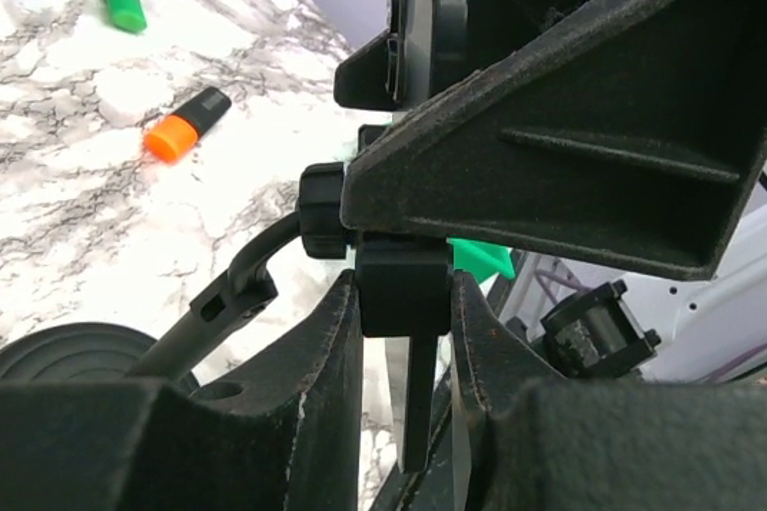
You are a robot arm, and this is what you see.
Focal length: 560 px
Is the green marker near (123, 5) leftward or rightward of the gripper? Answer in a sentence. Pretty sure it's left.
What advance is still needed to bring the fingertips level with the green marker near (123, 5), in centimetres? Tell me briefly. Roughly 33.6 centimeters.
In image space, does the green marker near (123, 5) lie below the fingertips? No.
